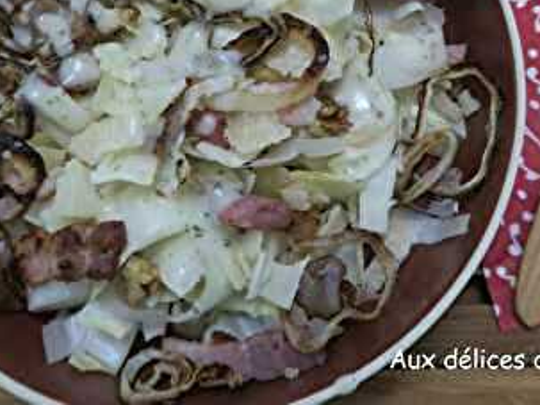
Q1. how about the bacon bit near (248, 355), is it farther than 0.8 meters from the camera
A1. No.

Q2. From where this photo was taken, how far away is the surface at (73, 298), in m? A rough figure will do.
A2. 0.45

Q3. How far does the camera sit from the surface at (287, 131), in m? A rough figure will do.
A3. 0.44

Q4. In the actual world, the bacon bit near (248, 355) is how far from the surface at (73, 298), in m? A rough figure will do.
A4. 0.06

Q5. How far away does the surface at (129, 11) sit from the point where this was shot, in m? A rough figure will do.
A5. 0.46

